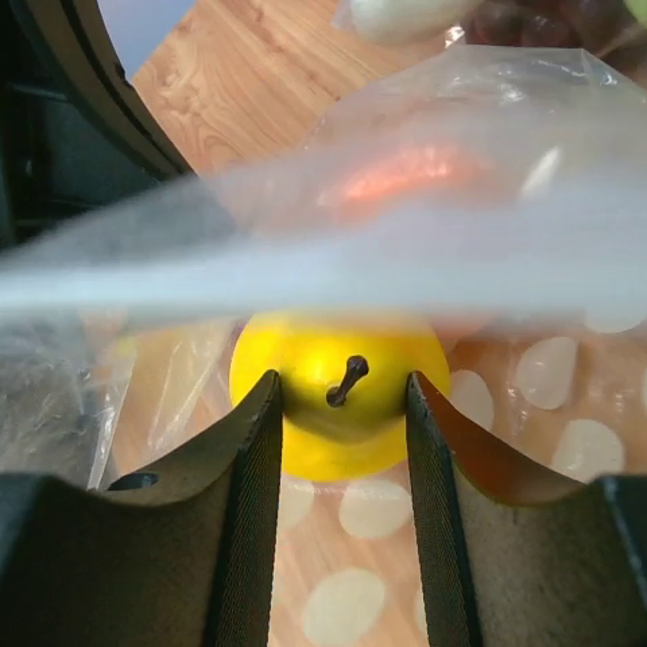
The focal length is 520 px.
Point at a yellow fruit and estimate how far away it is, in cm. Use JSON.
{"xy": [361, 444], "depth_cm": 15.0}
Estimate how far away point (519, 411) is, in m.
0.20
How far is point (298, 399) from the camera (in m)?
0.15
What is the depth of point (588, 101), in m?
0.23
